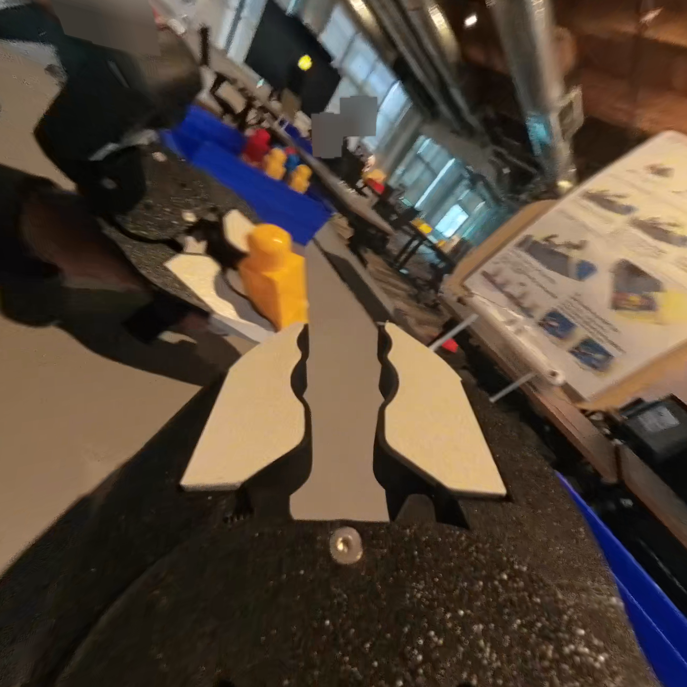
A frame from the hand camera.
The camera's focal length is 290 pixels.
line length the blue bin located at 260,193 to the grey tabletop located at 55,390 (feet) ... 1.5
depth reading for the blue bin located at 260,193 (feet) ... 1.7
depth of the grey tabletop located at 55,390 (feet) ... 0.6
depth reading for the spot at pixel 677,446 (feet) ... 5.3
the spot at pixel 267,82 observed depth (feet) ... 16.3
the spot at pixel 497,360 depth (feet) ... 5.2
